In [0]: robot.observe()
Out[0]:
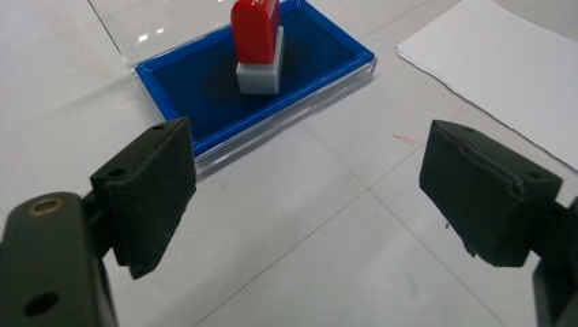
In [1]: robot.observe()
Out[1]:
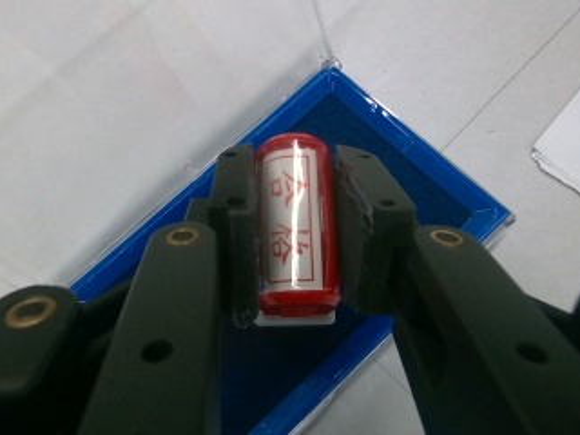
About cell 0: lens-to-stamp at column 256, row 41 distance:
154mm
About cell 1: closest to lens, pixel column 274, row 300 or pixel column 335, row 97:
Pixel column 274, row 300
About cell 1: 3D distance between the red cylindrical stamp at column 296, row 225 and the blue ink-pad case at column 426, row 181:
59mm
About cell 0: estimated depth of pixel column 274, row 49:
168mm
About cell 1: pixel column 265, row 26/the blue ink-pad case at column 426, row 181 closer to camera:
The blue ink-pad case at column 426, row 181
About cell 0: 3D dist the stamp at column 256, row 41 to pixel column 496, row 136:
151mm
